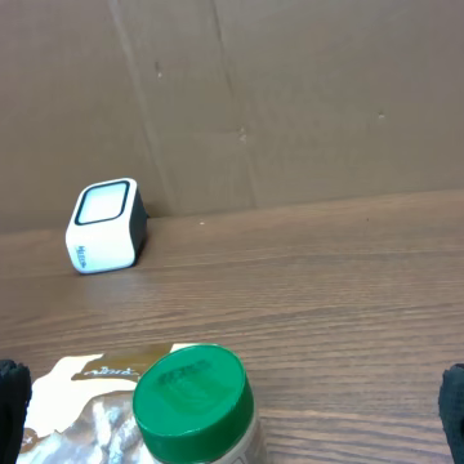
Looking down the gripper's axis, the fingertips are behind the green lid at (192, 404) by 0.090 metres.
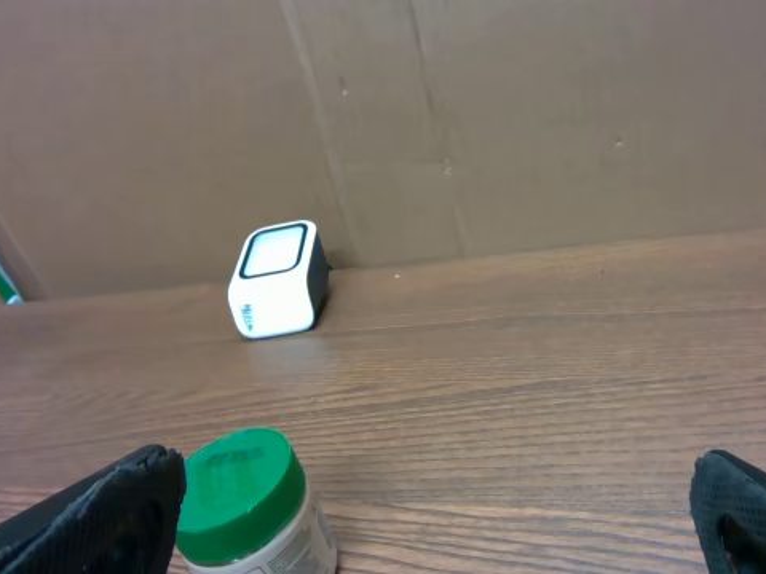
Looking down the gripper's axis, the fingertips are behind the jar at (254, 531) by 0.095 metres.
